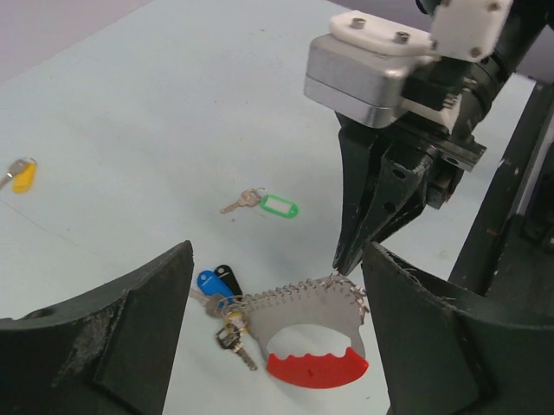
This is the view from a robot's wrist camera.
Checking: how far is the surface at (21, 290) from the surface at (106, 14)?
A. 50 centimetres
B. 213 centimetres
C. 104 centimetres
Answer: A
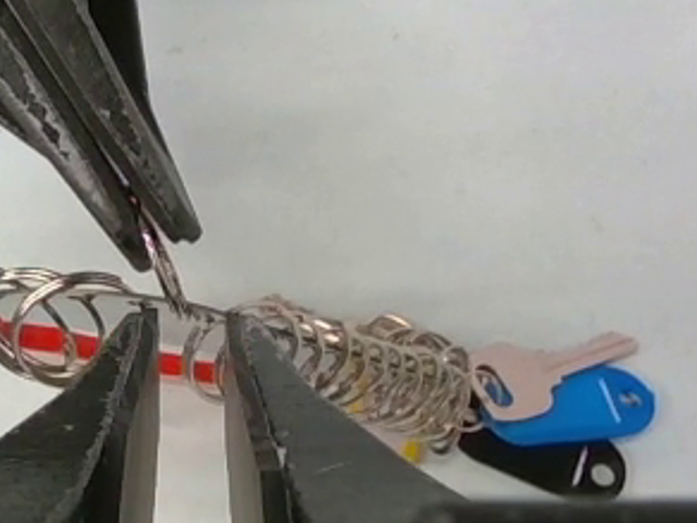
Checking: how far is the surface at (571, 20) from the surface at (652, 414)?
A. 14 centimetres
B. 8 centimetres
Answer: A
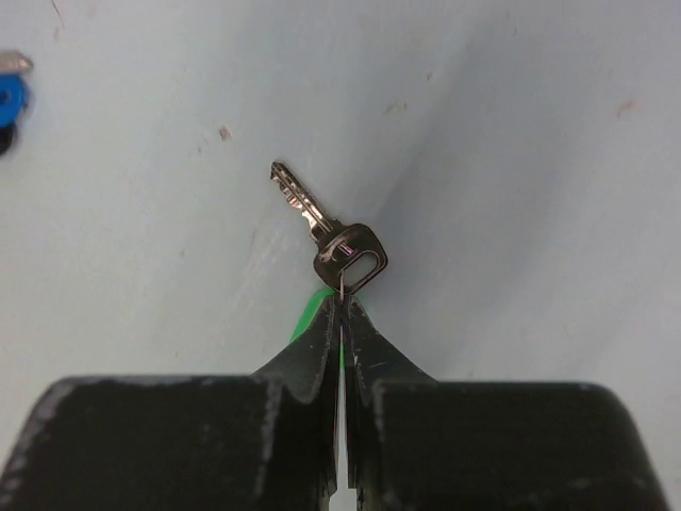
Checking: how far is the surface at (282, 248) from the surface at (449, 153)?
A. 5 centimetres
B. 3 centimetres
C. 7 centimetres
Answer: C
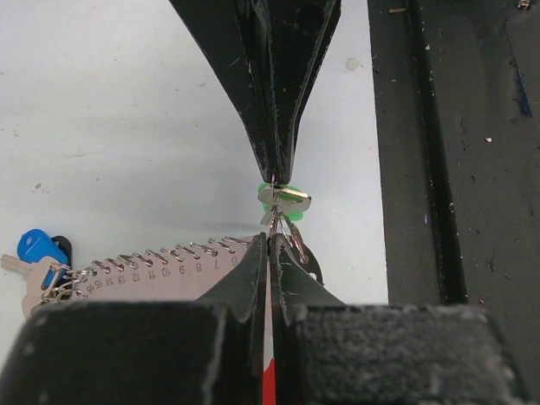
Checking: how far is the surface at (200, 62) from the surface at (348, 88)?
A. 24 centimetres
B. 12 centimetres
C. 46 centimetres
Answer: B
